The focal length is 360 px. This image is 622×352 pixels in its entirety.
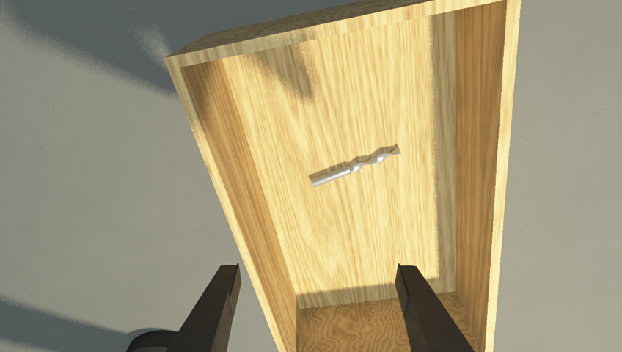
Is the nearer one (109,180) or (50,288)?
(109,180)

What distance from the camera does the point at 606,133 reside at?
0.226m

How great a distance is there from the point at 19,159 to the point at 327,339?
25.8 cm

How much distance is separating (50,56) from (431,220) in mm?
267

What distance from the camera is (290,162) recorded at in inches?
9.41

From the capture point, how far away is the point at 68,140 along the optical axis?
0.239 m

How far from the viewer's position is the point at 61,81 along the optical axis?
0.719 ft

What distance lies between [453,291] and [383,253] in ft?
0.240

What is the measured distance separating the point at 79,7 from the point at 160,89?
2.28 inches

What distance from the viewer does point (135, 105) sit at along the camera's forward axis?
226 millimetres

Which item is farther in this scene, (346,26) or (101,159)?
(101,159)

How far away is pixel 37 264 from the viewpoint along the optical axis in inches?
11.71

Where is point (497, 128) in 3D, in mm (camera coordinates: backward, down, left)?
(-161, -21, -84)

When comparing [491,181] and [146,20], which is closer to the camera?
[491,181]

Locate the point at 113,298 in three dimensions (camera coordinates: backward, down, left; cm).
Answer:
(-31.6, 10.9, 17.5)

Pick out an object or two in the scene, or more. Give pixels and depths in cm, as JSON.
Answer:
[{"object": "bin", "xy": [348, 119], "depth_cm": 22.3}]

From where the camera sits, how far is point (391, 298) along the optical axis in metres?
0.301

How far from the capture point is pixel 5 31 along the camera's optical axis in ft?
0.674
